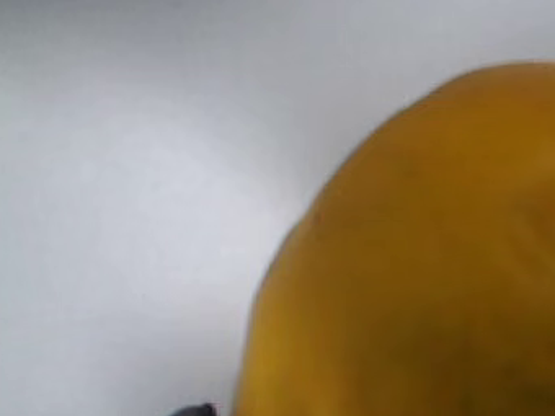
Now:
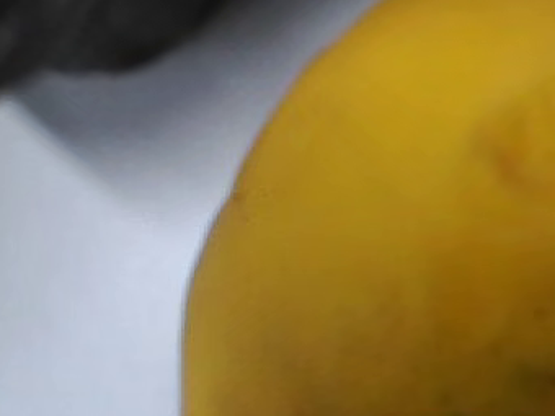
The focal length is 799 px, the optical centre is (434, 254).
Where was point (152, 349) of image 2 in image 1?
out of view
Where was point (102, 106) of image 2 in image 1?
out of view
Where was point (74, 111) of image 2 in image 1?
out of view
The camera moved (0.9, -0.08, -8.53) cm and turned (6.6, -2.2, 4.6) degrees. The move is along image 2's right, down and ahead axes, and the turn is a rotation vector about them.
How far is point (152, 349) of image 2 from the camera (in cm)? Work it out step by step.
Same point in image 1: out of view, so can't triangulate
Depth by eye ≈ 22.0 cm
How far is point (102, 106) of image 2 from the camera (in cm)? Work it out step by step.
Same point in image 1: out of view, so can't triangulate
Depth by eye ≈ 21.9 cm
